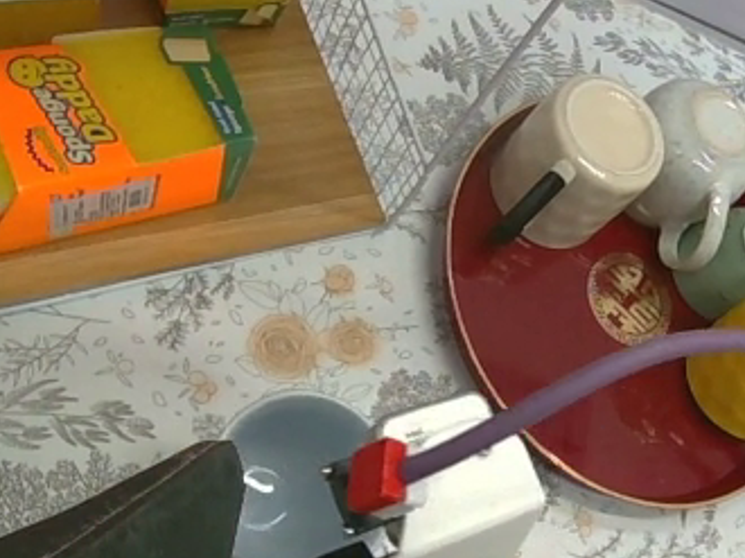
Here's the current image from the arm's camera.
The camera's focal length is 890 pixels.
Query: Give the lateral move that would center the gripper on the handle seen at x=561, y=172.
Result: right by 1.3 in
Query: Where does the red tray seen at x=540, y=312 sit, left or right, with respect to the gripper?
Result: right
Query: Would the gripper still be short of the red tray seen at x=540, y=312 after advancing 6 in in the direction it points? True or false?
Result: true
